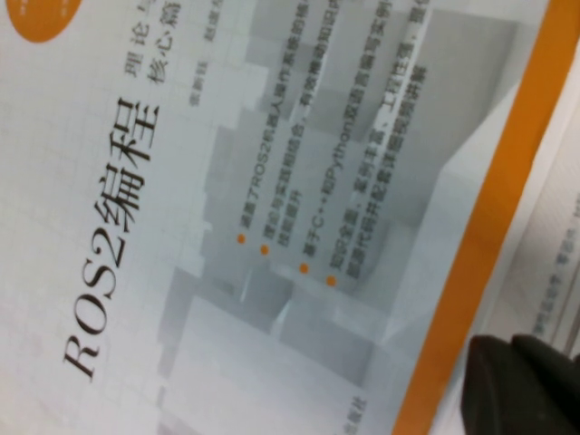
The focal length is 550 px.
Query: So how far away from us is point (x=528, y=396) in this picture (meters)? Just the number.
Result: 0.089
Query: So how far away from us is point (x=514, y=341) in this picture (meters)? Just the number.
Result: 0.112
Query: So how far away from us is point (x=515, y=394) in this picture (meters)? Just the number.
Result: 0.090
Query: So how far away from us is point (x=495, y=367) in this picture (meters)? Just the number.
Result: 0.100
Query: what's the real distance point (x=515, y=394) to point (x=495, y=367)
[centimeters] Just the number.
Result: 1.1
